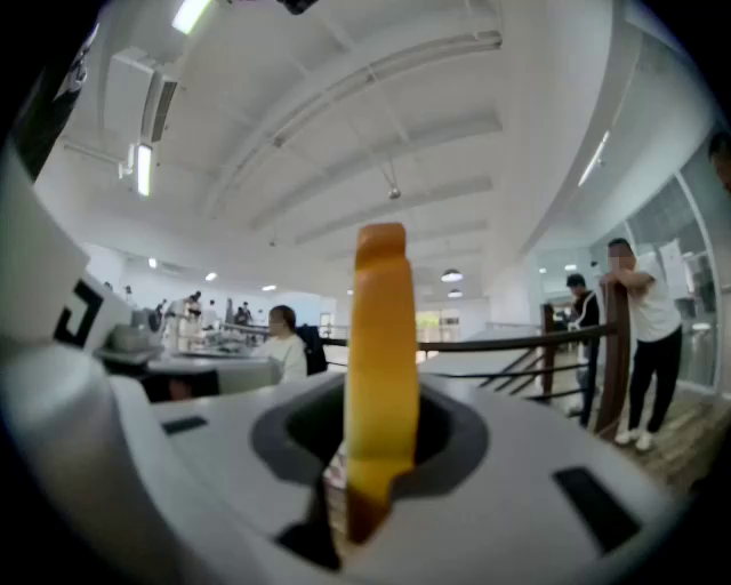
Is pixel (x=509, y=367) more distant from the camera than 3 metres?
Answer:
No.
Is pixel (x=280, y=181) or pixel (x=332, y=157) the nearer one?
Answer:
Pixel (x=332, y=157).
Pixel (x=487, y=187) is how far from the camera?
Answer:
Roughly 2.35 metres.
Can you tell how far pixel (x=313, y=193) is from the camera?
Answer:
Roughly 2.62 metres.
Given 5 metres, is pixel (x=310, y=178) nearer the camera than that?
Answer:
Yes.
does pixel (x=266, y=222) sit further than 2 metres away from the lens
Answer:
Yes.
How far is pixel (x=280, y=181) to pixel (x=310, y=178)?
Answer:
Roughly 0.51 metres.
